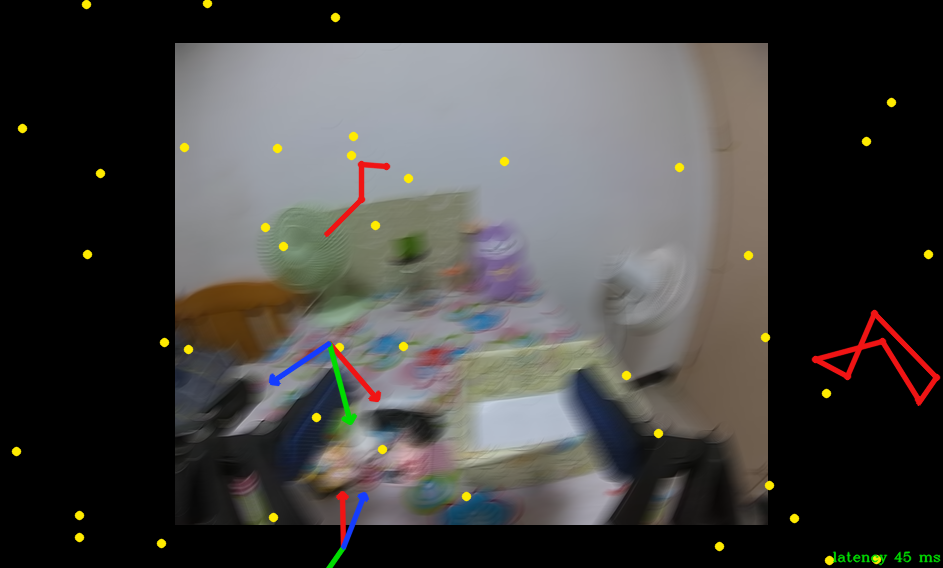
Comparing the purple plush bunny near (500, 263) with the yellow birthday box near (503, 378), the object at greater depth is the purple plush bunny.
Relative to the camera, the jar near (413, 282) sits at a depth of 66 centimeters.
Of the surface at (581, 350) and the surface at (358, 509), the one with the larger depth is the surface at (581, 350).
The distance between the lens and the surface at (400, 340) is 55 centimeters.
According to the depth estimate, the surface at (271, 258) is 51 centimeters from the camera.
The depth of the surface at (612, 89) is 62 centimeters.
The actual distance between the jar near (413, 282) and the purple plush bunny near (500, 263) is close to 23 centimeters.
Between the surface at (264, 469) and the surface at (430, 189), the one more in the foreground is the surface at (264, 469).
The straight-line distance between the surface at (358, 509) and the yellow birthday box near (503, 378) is 26 centimeters.
